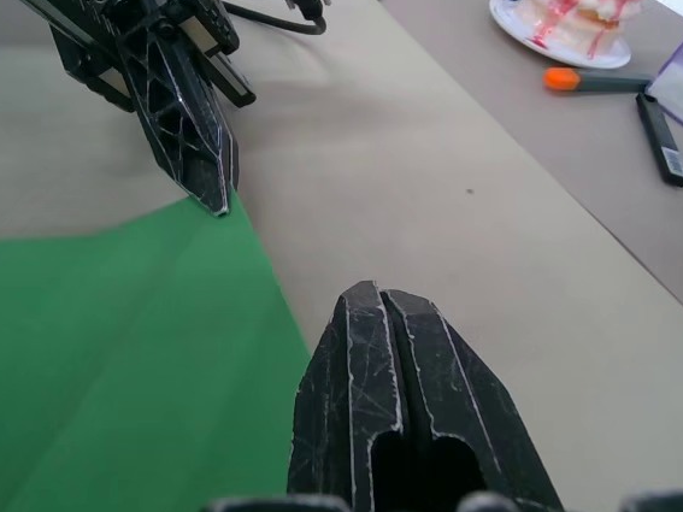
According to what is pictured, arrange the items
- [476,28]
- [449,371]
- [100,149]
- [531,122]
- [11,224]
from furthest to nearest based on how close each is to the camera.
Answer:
[476,28], [531,122], [100,149], [11,224], [449,371]

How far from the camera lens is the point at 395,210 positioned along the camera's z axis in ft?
0.706

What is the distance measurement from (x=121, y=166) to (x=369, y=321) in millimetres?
158

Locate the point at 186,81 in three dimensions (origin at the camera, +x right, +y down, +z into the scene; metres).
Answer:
(-0.057, -0.064, 0.173)

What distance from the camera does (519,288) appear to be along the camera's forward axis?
20.3 centimetres

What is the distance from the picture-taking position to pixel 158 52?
0.566 ft

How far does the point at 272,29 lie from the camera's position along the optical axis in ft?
0.977

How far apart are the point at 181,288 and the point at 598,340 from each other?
166 mm

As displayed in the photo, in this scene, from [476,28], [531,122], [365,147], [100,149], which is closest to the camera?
[100,149]

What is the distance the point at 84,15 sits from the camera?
16.0 cm

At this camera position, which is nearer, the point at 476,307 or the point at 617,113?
the point at 476,307

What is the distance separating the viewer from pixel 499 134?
0.926 feet

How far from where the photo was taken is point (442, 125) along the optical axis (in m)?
0.271

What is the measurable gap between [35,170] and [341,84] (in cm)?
16.3

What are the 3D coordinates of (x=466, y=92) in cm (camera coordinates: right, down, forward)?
(8.2, -10.8, 30.7)

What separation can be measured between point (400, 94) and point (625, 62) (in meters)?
0.229

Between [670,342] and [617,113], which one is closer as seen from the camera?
[670,342]

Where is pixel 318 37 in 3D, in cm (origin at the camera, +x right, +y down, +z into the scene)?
(-1.5, -14.2, 30.5)

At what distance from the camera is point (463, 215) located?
0.225 metres

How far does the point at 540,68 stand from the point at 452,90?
0.108 m

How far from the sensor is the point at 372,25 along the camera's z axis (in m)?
0.335

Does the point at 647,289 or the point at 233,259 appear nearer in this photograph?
the point at 233,259
